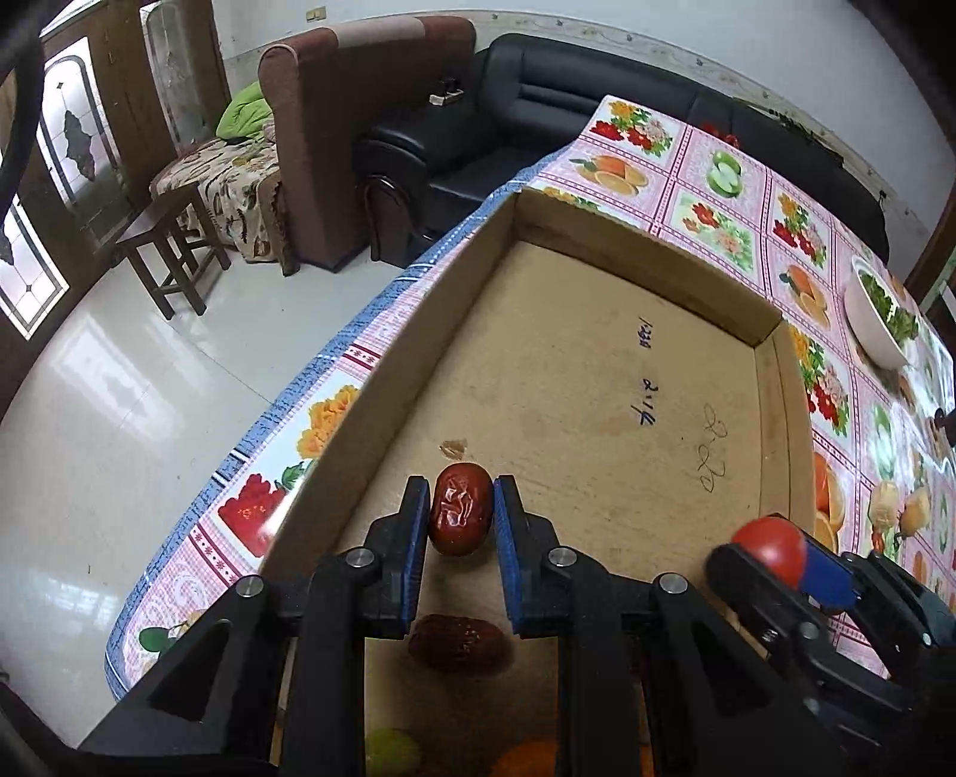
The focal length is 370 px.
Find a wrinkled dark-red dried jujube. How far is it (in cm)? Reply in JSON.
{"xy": [462, 517], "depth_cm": 11.1}
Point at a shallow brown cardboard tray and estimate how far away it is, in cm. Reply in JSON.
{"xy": [598, 335], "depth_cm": 19.2}
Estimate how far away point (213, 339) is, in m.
1.203
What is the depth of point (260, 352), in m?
1.166
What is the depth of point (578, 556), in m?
0.077
